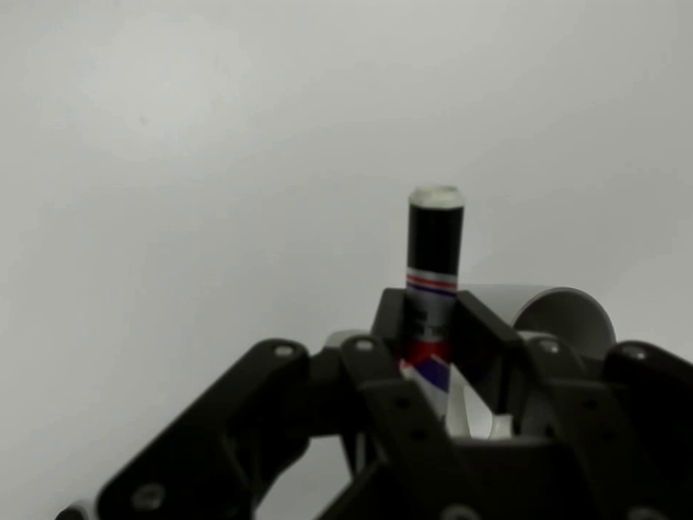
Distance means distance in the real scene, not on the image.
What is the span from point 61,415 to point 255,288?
0.498 feet

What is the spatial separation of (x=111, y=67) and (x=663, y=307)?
0.521 m

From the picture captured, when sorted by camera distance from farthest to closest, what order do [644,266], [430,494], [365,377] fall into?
[644,266] > [365,377] > [430,494]

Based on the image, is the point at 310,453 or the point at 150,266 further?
the point at 150,266

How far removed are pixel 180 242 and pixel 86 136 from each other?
9.1cm

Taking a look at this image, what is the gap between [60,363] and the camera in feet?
1.126

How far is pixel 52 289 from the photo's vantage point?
340mm

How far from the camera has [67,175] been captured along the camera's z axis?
13.43 inches

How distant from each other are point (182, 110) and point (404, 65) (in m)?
0.175

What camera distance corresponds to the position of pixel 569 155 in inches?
18.70

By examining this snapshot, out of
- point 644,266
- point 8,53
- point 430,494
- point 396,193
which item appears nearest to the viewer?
point 430,494

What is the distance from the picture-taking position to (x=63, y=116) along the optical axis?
0.339 m

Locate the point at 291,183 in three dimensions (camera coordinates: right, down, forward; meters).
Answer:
(-0.041, -0.056, 0.391)

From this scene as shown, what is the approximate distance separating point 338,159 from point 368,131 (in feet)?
0.111

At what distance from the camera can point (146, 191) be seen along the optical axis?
14.08 inches

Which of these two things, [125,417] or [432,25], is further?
[432,25]

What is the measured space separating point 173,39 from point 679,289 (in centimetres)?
50.5

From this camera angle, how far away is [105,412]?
0.353 m

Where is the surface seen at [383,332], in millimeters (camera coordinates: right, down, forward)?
(9, 19, 136)

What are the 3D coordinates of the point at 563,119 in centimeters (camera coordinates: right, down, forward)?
(19.0, -12.3, 47.1)

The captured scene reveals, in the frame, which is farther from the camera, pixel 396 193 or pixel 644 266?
pixel 644 266

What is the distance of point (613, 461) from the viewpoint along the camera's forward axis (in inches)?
3.23

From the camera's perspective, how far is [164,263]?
36.3 centimetres
